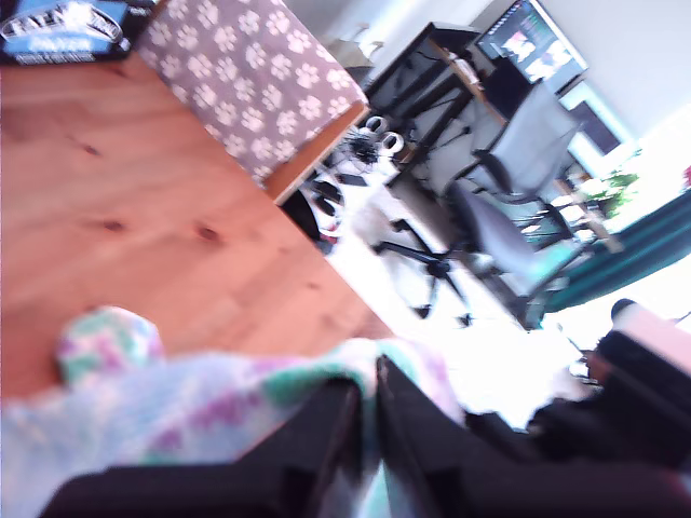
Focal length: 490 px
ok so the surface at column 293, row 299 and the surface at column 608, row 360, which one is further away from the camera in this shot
the surface at column 293, row 299
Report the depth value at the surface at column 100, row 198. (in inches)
19.6 inches
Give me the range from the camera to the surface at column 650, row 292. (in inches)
118.0 inches
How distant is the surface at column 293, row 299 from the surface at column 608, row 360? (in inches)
18.0 inches
